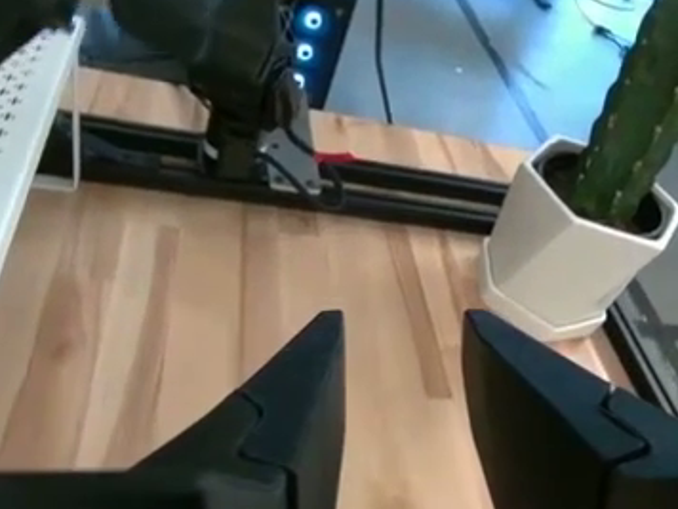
[request] How far is the spot at pixel (84, 456) from the spot at pixel (176, 142)?
Options: 7.3 cm | 30.7 cm | 3.5 cm | 15.0 cm
[reply] 30.7 cm
[request] How far is the spot at pixel (185, 46) from the spot at pixel (315, 56)?
Options: 881.5 cm | 418.5 cm | 198.7 cm
[reply] 198.7 cm
[request] How far is the spot at pixel (549, 363) from the spot at pixel (547, 12)?
Options: 256.1 cm | 827.2 cm | 460.2 cm | 1486.7 cm
[reply] 460.2 cm
